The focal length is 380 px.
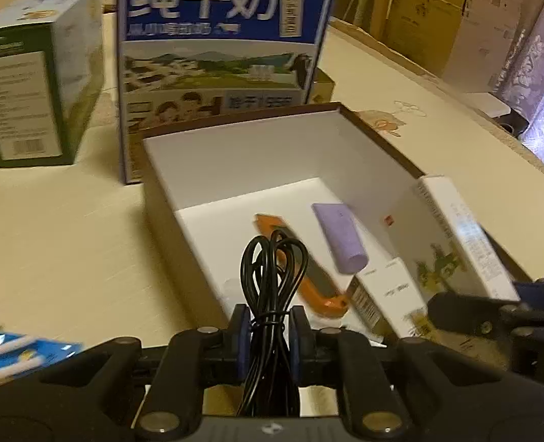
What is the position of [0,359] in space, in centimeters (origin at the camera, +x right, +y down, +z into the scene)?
(-23.6, 12.1, 25.1)

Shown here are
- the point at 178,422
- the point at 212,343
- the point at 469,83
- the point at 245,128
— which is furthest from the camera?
the point at 469,83

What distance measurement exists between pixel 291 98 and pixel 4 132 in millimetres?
380

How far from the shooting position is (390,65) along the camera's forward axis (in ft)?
3.083

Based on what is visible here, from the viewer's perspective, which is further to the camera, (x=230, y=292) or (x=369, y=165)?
(x=369, y=165)

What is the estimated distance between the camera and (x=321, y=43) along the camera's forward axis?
394 millimetres

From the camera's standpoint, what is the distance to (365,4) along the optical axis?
1.157 m

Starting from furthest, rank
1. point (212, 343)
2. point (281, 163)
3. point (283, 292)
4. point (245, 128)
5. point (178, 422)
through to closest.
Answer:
point (281, 163)
point (245, 128)
point (283, 292)
point (212, 343)
point (178, 422)

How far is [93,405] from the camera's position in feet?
0.200

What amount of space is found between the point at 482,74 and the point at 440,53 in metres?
0.251

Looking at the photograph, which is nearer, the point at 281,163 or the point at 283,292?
the point at 283,292

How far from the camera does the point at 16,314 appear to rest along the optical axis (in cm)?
30.2

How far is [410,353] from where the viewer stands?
87 mm

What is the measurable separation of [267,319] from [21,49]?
0.419m

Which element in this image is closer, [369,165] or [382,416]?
[382,416]

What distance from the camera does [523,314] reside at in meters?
0.121

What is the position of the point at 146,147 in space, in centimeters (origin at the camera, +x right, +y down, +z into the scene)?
(-11.0, -6.5, 31.8)

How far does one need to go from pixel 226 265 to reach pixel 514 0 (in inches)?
49.89

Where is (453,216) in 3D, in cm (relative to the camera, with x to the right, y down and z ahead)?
(9.1, -0.2, 17.4)

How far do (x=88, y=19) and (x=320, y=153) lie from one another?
1.317 ft

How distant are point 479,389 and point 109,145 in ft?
1.769

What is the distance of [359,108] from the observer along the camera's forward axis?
27.68 inches

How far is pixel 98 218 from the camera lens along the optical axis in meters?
0.407
